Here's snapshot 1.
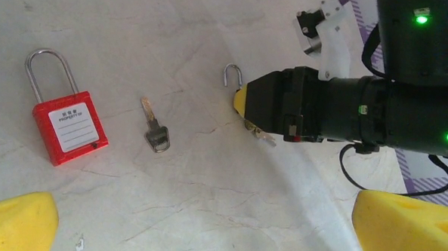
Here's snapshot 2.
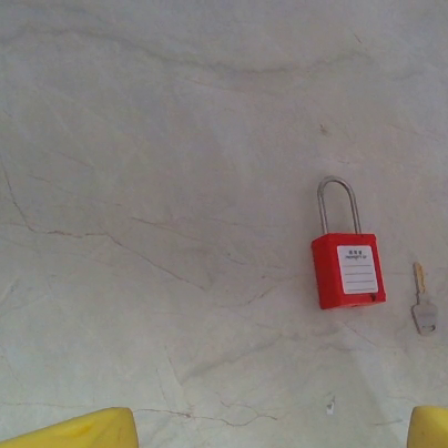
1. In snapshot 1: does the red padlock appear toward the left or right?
left
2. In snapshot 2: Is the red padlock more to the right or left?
right
